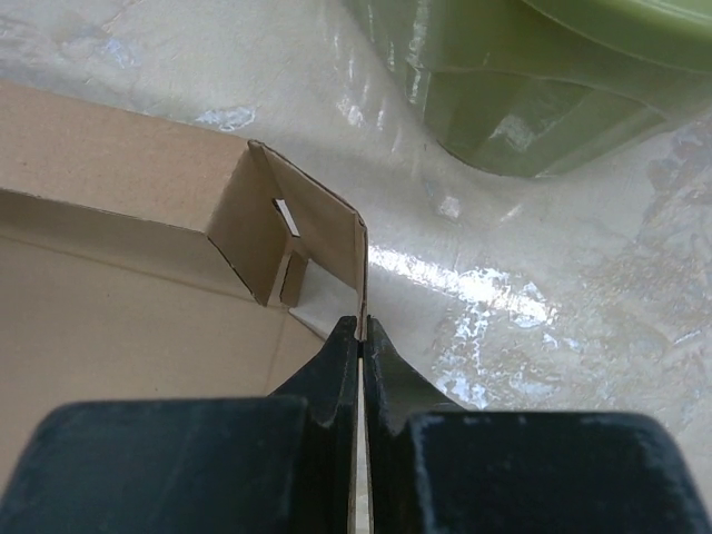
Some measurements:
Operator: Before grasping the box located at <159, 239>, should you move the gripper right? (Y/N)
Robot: N
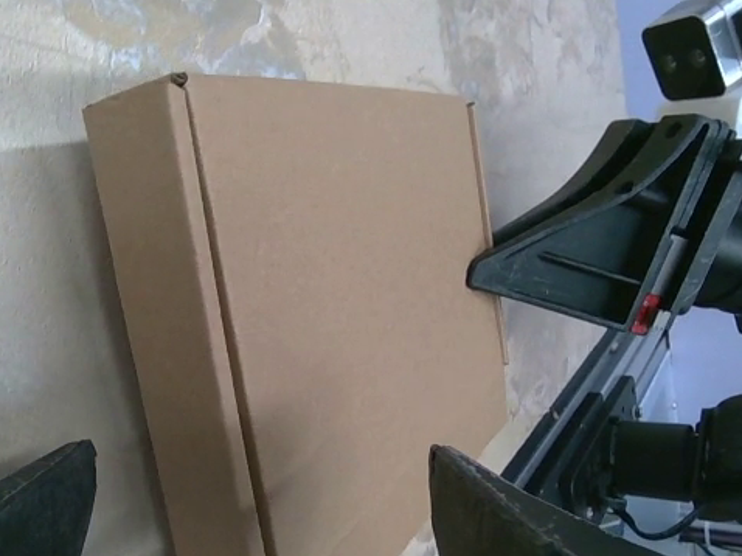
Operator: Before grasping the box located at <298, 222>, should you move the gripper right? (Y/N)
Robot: Y
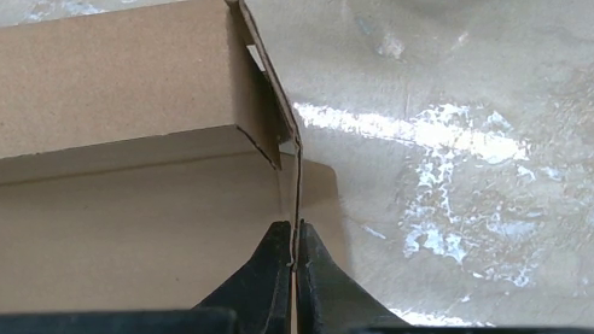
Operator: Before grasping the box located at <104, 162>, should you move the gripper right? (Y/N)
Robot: N
